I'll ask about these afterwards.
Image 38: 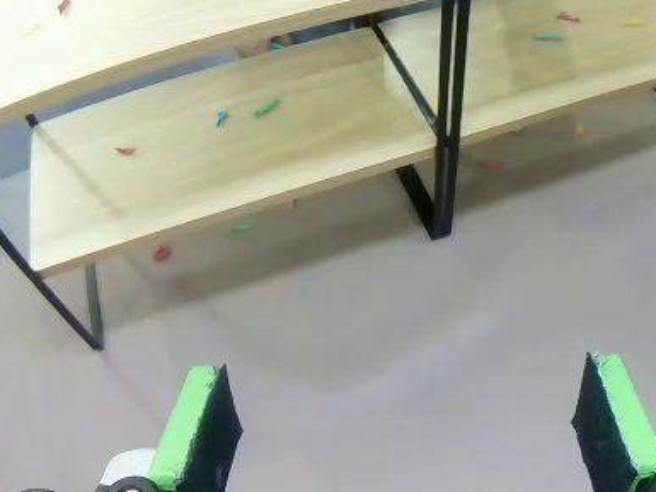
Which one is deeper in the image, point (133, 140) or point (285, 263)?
Point (285, 263)

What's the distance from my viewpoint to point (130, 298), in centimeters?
69.8 cm

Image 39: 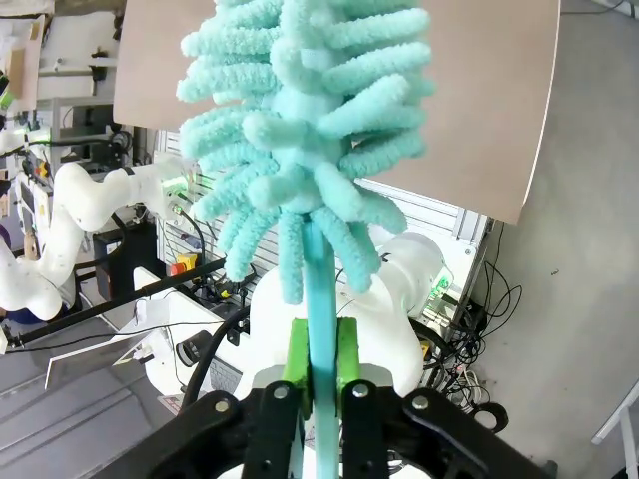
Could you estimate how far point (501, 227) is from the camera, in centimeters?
132.8 cm

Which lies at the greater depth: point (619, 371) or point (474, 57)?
Point (619, 371)

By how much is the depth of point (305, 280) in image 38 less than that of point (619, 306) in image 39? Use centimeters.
41.1 cm

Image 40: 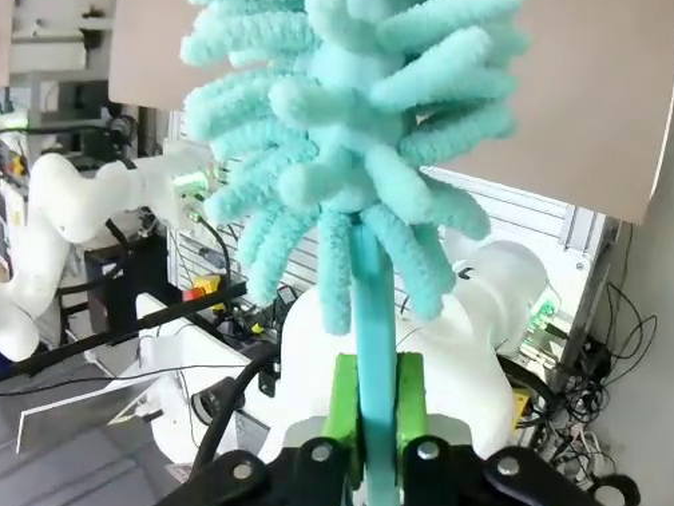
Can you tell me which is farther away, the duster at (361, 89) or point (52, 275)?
Point (52, 275)

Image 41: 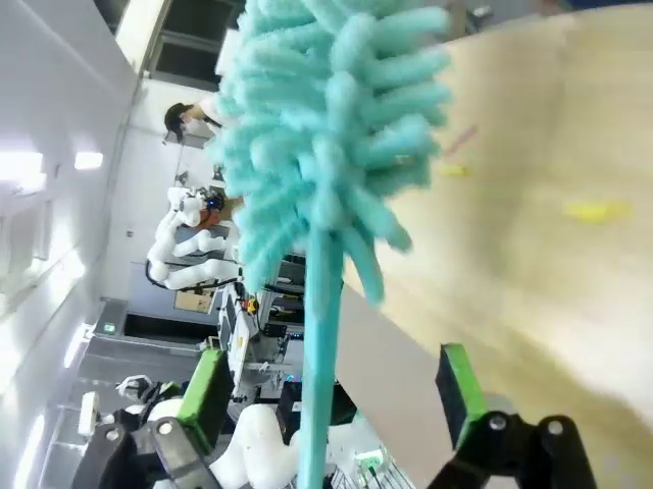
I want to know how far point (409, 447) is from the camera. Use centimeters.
67.4 cm

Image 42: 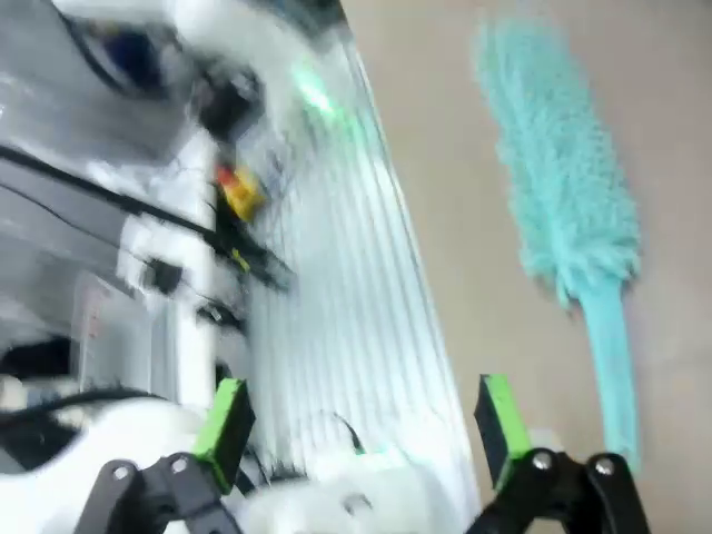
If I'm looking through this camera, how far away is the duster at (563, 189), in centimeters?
31.3 cm

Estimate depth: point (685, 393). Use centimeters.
22.6 cm

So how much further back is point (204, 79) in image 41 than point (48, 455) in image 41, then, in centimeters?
254.4 cm

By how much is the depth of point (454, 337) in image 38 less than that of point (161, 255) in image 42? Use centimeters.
39.2 cm

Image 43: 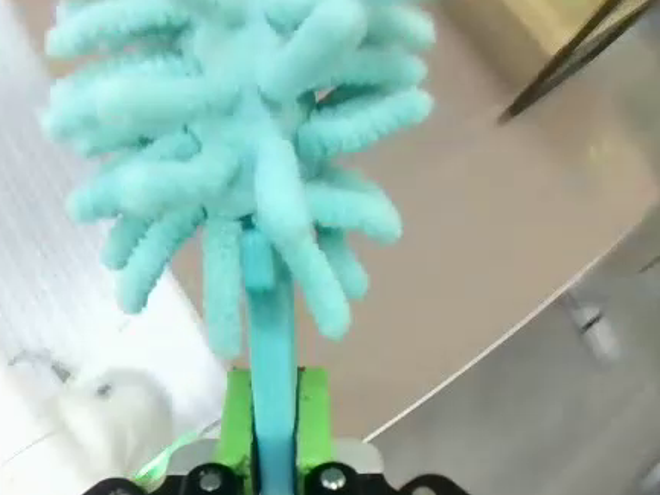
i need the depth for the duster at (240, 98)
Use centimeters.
9.2 cm

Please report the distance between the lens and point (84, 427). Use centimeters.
46.0 cm

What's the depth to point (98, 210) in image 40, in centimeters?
90.8 cm

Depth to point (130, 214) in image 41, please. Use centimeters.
524.6 cm

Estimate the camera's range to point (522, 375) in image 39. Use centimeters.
139.9 cm

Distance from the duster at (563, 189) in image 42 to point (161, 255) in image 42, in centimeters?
101.3 cm

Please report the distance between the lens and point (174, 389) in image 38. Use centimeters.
63.5 cm

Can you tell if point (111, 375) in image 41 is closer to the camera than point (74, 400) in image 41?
No

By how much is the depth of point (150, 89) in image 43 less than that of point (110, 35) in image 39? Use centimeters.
229.7 cm

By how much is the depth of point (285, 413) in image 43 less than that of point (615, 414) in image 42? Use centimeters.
13.5 cm

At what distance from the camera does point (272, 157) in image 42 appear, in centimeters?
97.0 cm

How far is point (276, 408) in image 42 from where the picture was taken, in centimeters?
72.8 cm

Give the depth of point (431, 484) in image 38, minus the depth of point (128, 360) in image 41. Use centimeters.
-380.4 cm

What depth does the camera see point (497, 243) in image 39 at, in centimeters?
135.3 cm

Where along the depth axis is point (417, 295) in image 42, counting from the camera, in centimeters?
59.4 cm

